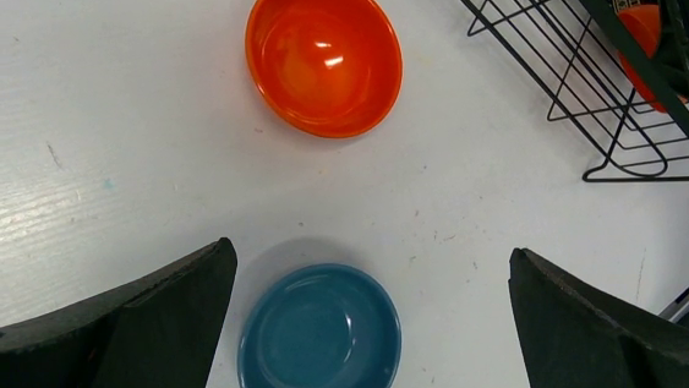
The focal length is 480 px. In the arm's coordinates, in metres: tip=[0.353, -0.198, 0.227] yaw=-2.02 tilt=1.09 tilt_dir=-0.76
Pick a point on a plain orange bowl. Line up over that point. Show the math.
Plain orange bowl: at (322, 45)
Going straight down, the gripper lands at: (227, 255)
Gap right in the image ≈ 0.050 m
Gap up in the image ≈ 0.151 m
Image right, in the arm's axes = (cos(yaw), sin(yaw)) = (cos(-2.02), sin(-2.02)) = (-0.434, -0.901)
Image up, in the arm's axes = (-sin(yaw), cos(yaw)) = (0.901, -0.434)
Move = gap right * image right + gap up * image up = 0.050 * (-0.434, -0.901) + 0.151 * (0.901, -0.434) = (0.114, -0.111) m
Goal = tip + move = (0.353, -0.198) + (0.114, -0.111) = (0.467, -0.309) m
Distance to move = sqrt(0.114^2 + (-0.111)^2) = 0.159 m
Lined up to begin with (within 0.02 m)? 0.159 >= 0.02, so no
